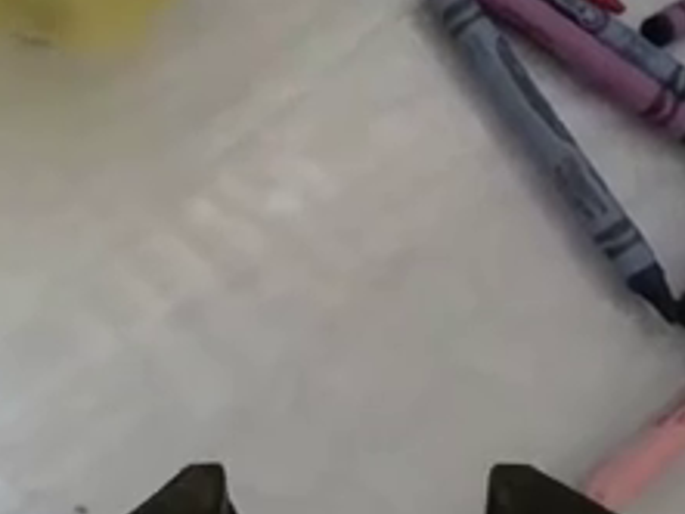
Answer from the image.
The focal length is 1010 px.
Operator: Work out how far the surface at (500,447) is from the camera's viewpoint. [cm] Just the number.
Robot: 20.4
Operator: Work out how far the surface at (221,106) is from the camera's viewpoint. [cm] Just the number.
Robot: 21.2
Operator: Work out how far the surface at (559,162) is from the camera's viewpoint. [cm] Just the number.
Robot: 23.3
Operator: Work out how far the surface at (587,360) is from the camera's viewpoint. [cm] Just the number.
Robot: 22.1
Operator: Work out how far the surface at (553,236) is from the camera's viewpoint. [cm] Just the number.
Robot: 23.1
